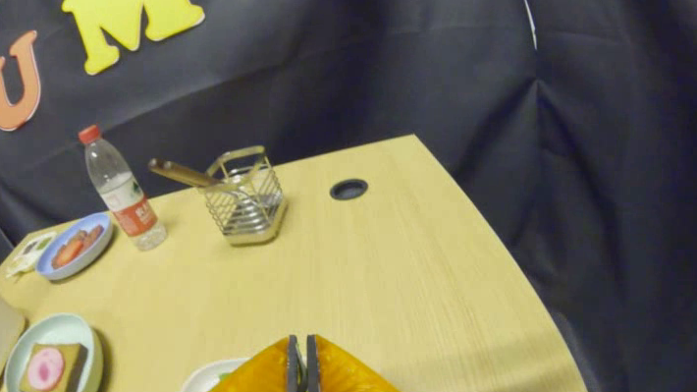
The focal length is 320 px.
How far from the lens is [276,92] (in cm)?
65.6

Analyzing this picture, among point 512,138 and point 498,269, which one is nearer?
point 498,269

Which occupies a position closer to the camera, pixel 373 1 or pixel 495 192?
pixel 373 1

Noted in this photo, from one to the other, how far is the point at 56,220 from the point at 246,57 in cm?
85.3

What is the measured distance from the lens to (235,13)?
0.54 m

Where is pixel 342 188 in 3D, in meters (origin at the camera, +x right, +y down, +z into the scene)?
(-0.010, -0.014, 0.491)

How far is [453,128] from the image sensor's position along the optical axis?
2.430ft

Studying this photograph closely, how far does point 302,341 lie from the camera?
251 millimetres

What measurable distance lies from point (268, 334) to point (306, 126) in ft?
1.83

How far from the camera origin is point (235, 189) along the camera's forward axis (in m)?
0.35

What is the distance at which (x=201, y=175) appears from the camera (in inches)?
13.04

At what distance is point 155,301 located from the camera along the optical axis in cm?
32.5

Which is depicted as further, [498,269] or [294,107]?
[294,107]

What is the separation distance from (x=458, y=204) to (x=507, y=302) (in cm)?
17.7

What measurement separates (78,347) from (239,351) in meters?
0.22

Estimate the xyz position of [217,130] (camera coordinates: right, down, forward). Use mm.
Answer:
(-301, -178, 677)

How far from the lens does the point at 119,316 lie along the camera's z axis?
0.30m
